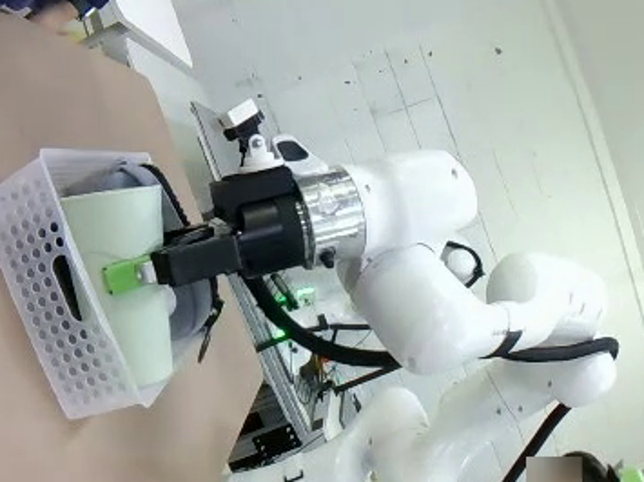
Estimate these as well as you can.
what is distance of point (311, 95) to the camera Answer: 3432 millimeters.
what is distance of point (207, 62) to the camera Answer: 3456 millimeters.
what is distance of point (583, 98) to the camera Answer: 3288 millimeters.
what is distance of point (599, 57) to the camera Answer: 2939 millimeters.
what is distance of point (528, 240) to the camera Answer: 3423 millimeters.
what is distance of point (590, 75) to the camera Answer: 3134 millimeters.
